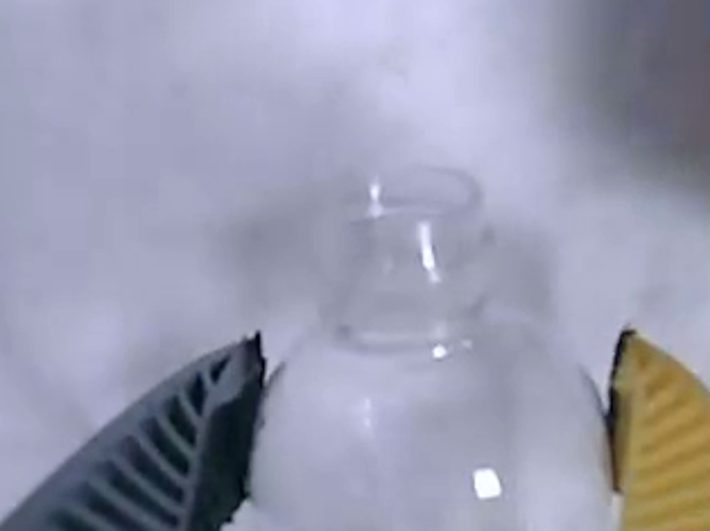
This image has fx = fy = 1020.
Range to pixel 224,292? Answer in a sentence. Along the camera's viewing axis, pixel 224,292 is 13.0 centimeters out.
What depth would a depth sensor at the camera report for pixel 16,346? Answer in a sentence. The distance between the lens and pixel 16,346 is 13.3 centimeters.
How far apart are pixel 80,62 and pixel 306,134 in real space, point to point? Answer in a sentence. The distance separating pixel 80,62 and pixel 306,134 is roughly 2.7 centimeters.
Guess how far pixel 306,134 is from the lens. Answer in a sentence. The z-distance from the camera to pixel 306,134 is 12.2 centimeters.
